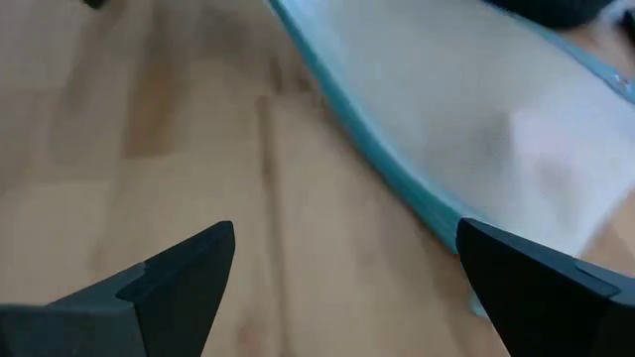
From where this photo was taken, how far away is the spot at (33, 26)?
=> around 25.8 cm
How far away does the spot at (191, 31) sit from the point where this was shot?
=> around 27.2 cm
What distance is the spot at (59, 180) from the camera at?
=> around 19.0 cm
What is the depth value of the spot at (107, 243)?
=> around 17.4 cm
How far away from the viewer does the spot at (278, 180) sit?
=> around 20.4 cm
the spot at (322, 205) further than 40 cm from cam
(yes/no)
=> no
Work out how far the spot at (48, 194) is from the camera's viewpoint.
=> around 18.5 cm
